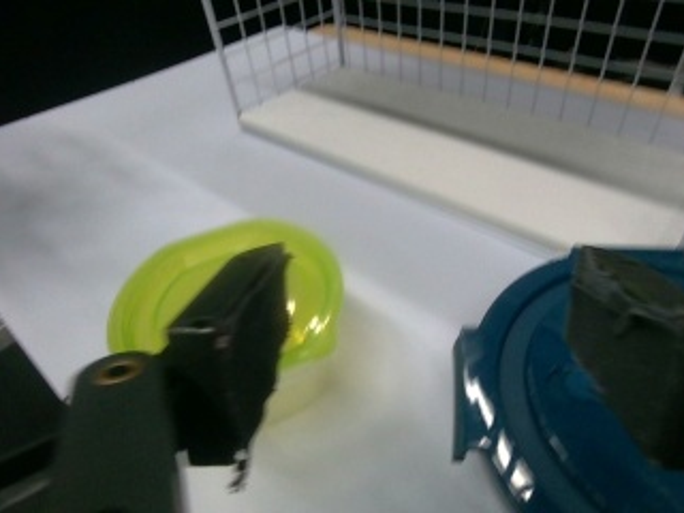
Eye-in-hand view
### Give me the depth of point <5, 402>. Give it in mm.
Roughly 326 millimetres from the viewpoint.

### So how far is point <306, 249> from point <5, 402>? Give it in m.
Somewhere around 0.249 metres.

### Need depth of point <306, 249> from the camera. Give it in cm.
Maybe 22.9 centimetres.

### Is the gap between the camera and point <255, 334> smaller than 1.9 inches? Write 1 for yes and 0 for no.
0

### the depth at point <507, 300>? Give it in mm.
Point <507, 300> sits about 186 millimetres away.

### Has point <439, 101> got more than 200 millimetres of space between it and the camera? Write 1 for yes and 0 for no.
1

